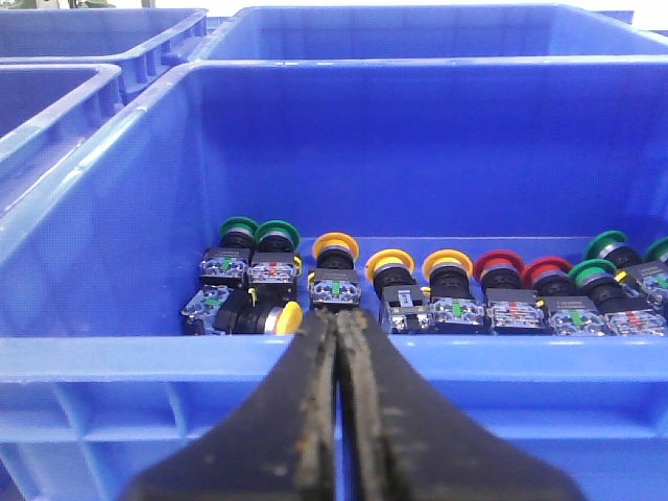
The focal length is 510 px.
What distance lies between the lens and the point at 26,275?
0.184 m

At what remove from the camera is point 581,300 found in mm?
351

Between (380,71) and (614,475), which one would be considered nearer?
(614,475)

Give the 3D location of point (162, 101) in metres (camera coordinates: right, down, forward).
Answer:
(-0.109, -0.081, 0.328)

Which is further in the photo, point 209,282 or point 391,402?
point 209,282

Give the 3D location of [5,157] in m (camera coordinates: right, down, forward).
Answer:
(-0.158, -0.035, 0.249)

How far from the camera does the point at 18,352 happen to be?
14.2 centimetres

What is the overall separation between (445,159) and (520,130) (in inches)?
2.43

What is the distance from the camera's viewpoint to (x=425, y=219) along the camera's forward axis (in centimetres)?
45.5

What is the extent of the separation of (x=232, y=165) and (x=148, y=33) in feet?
1.136

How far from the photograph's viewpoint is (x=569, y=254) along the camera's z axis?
0.444m

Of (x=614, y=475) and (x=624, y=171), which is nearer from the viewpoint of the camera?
(x=614, y=475)

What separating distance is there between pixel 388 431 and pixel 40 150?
28.2cm

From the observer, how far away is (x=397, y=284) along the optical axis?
35.8cm

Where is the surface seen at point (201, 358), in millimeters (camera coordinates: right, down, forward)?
(-37, 35, 143)

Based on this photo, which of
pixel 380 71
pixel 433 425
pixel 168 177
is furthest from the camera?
pixel 380 71

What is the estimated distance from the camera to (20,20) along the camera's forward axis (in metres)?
0.658

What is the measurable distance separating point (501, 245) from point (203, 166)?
26.3cm

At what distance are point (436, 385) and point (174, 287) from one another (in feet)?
0.761

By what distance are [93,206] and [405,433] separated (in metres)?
0.209

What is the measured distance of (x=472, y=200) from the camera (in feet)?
1.458

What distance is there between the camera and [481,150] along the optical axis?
42.2 cm

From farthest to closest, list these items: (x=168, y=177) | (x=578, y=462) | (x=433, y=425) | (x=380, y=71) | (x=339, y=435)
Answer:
(x=380, y=71) → (x=168, y=177) → (x=578, y=462) → (x=339, y=435) → (x=433, y=425)
